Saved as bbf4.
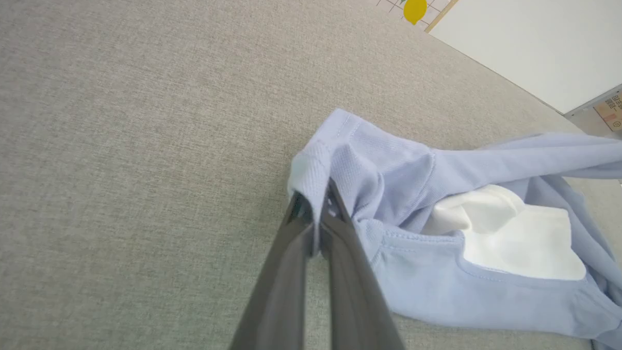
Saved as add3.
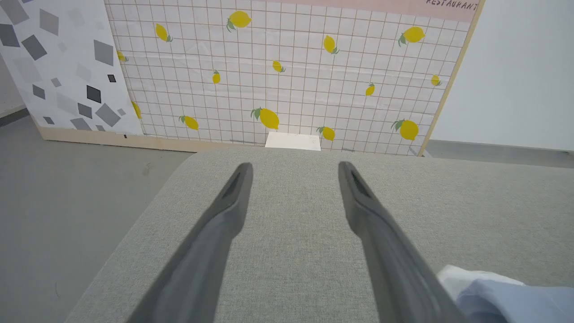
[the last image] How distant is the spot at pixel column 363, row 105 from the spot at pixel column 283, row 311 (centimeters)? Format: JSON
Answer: {"answer_cm": 76.0}
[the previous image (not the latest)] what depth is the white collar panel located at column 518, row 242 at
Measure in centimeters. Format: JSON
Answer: {"answer_cm": 20.5}
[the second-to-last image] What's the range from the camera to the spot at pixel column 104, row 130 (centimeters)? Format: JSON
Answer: {"answer_cm": 13.8}
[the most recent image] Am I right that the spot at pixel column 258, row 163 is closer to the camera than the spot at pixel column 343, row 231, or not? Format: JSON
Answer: {"answer": false}
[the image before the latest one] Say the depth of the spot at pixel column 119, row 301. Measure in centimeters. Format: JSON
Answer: {"answer_cm": 11.9}
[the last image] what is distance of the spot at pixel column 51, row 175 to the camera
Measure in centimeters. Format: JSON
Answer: {"answer_cm": 79.8}
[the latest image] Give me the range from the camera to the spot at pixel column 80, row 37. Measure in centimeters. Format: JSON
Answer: {"answer_cm": 72.1}
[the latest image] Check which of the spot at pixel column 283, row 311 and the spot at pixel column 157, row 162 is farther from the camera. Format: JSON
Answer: {"answer": "spot at pixel column 157, row 162"}
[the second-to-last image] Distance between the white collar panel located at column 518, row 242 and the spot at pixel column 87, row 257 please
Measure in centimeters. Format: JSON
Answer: {"answer_cm": 29.0}
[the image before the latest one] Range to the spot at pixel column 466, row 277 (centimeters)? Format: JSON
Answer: {"answer_cm": 18.6}
